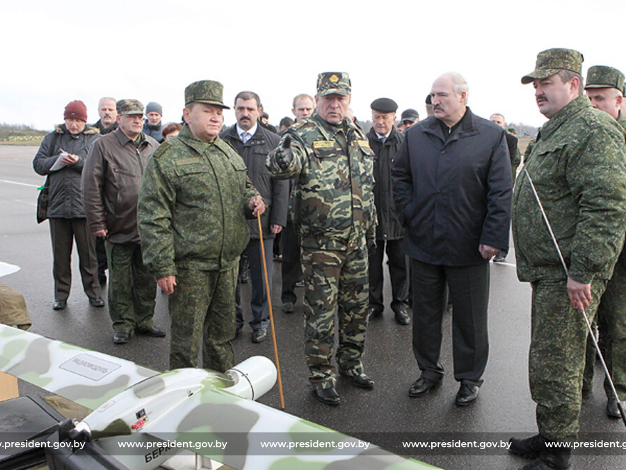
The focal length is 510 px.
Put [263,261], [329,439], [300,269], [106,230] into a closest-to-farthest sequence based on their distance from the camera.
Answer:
[329,439] → [263,261] → [106,230] → [300,269]

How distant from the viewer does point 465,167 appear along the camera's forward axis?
138 inches

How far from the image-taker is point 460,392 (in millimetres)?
3664

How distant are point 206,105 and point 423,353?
2391mm

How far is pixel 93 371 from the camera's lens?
2127 millimetres

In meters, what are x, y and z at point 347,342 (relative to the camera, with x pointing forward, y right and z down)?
(3.92, 0.27, 0.83)

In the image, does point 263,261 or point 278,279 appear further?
point 278,279

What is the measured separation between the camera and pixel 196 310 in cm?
339

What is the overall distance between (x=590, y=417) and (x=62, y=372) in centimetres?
327

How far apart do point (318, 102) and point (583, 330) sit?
89.4 inches

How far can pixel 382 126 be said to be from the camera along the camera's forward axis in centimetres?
536

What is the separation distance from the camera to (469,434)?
10.7 feet

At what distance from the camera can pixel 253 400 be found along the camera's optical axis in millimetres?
2261

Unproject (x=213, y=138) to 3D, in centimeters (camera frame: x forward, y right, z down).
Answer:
(343, -67, -65)

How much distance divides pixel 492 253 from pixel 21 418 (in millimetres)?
2832

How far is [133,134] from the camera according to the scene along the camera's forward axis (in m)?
4.86

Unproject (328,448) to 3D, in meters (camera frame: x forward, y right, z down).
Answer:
(1.47, 0.05, 0.62)

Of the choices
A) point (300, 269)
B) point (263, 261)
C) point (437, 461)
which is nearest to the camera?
point (437, 461)

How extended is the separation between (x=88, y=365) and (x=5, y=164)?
96.3 ft

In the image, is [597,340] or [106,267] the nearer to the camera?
[597,340]

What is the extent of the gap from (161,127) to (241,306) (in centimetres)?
458

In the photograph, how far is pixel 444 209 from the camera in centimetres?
359

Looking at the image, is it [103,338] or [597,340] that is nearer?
[597,340]
